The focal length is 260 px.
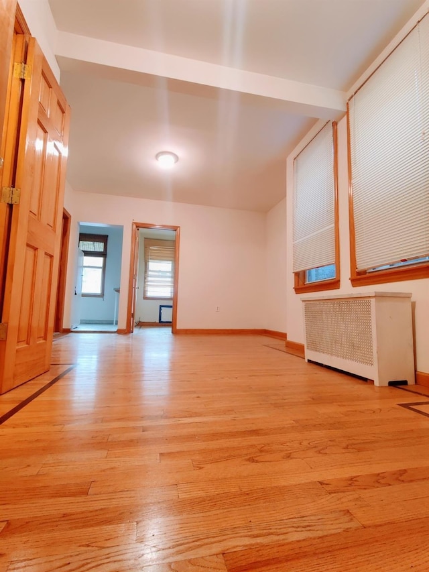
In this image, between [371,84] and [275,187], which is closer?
[371,84]

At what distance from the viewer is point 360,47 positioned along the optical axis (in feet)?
6.88

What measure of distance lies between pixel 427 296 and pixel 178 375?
1.73 m

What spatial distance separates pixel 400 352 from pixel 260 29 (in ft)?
8.37

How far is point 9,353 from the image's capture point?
1.40 m

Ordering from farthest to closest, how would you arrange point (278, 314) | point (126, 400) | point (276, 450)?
point (278, 314) > point (126, 400) > point (276, 450)

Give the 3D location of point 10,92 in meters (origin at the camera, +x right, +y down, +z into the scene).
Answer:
(-1.12, -1.06, 1.45)

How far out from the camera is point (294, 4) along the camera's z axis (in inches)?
71.3

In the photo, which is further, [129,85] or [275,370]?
[129,85]

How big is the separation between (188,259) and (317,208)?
9.50 ft

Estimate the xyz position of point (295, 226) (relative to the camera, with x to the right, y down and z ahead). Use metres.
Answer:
(1.03, -0.74, 3.31)

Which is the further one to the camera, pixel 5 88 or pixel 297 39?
pixel 297 39

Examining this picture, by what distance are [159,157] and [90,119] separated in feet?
3.10

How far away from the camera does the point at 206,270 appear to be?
530 centimetres

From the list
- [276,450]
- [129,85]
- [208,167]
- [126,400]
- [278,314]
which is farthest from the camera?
[278,314]

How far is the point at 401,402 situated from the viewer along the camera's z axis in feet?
4.58

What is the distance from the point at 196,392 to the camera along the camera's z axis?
147cm

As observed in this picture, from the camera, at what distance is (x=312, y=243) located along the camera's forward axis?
2928mm

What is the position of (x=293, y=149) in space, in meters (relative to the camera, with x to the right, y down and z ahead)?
(1.04, -1.78, 3.44)

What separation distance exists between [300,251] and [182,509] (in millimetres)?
2937

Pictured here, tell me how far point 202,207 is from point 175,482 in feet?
17.0

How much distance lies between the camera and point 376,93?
216 centimetres

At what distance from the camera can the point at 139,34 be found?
204 centimetres
